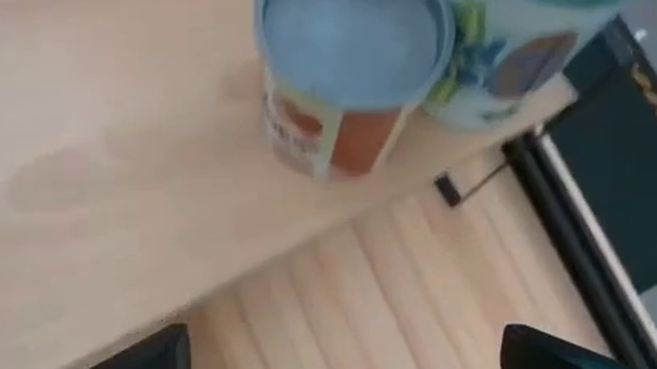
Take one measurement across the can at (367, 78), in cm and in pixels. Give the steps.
Real size: about 5.4 cm
Edge pixels: (265, 78), (437, 78)
Size in the image = 437 - 265 = 172 px
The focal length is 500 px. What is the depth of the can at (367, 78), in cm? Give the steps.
Distance from the camera = focal length * real size / size in the image = 500 * 5.4 / 172 = 15.7 cm
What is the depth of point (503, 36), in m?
0.155
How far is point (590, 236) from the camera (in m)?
0.353
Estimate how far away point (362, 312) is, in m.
0.343
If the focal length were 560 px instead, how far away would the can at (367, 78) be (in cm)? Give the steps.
Distance from the camera = focal length * real size / size in the image = 560 * 5.4 / 172 = 17.6 cm
